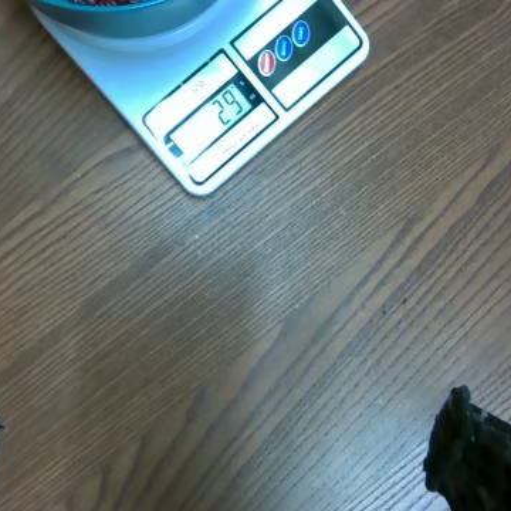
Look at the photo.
Suppose the fingers open to 4 cm. Is the display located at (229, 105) narrow enough to slip between them? Yes or no? Yes
what's the camera-frame offset from the scale located at (210, 84) to the display located at (229, 105) (left/right, up/down, forward/back)? In centimeters, please. 1.1 to the right / 1.3 down / 0.2 forward
